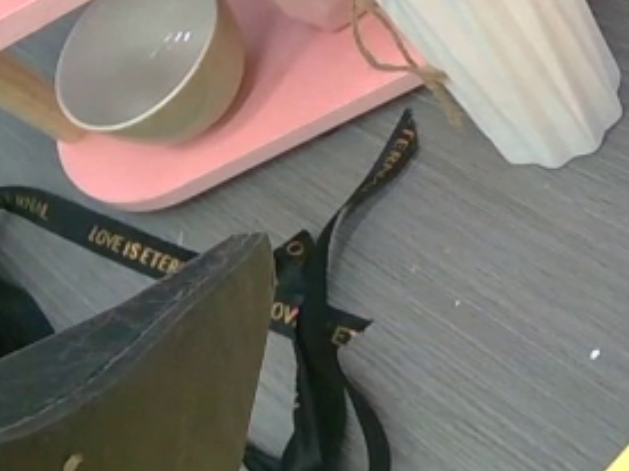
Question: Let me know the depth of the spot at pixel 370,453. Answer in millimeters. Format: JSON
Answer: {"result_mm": 451}

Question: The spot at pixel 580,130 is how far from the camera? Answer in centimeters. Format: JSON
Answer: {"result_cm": 44.2}

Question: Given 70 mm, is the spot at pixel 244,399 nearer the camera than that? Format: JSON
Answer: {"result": false}

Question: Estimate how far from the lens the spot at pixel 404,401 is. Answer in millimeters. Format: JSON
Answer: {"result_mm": 467}

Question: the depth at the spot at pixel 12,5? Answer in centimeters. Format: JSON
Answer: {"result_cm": 42.9}

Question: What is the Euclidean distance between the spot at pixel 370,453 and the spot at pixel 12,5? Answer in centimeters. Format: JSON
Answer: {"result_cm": 27.0}

